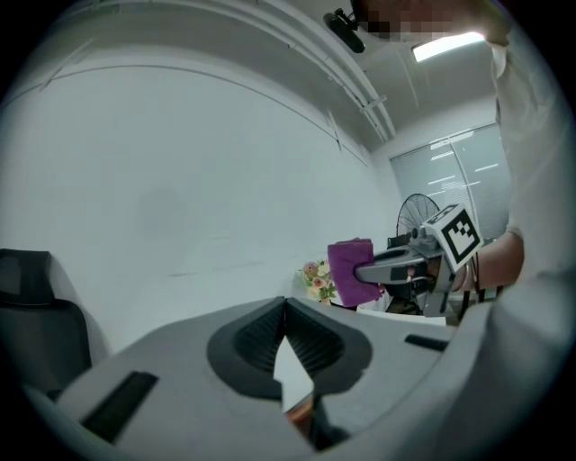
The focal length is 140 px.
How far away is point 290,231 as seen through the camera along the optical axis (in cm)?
65.3

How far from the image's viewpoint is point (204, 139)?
45.4 cm

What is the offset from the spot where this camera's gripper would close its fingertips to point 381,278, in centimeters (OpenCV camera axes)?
(11.6, 1.1, 4.6)

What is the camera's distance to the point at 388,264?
15.8 centimetres

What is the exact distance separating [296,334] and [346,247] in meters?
0.137

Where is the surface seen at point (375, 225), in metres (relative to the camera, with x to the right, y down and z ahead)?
(1.069, -0.064, 1.502)

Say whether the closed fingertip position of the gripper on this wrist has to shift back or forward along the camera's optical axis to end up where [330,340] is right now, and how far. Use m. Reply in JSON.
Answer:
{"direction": "back", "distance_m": 0.051}

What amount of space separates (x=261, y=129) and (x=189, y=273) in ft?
2.561

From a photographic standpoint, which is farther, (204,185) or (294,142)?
(294,142)

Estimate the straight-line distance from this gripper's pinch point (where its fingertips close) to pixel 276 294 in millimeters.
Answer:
500

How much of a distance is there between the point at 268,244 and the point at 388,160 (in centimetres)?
272.1

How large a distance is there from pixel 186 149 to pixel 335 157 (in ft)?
3.807

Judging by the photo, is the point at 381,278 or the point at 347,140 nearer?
the point at 381,278

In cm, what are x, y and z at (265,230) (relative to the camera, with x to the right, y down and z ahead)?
(-10.0, 0.1, 56.9)

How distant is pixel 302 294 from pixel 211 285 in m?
0.427

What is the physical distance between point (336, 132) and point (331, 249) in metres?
1.650

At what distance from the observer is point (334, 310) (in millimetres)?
84

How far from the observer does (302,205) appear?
738 millimetres

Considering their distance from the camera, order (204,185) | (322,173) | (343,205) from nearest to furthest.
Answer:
(204,185)
(322,173)
(343,205)

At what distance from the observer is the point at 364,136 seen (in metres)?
2.226

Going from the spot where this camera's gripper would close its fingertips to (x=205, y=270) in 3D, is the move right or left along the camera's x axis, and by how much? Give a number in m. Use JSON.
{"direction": "left", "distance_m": 0.286}

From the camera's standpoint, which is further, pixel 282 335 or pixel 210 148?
pixel 210 148

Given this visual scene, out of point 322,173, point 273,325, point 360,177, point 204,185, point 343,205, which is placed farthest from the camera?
point 360,177

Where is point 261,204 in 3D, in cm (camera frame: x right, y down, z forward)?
(-11.9, -11.3, 57.9)

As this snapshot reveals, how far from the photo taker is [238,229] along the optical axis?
19.65 inches

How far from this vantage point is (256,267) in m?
0.517

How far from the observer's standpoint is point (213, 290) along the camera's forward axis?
0.408 meters
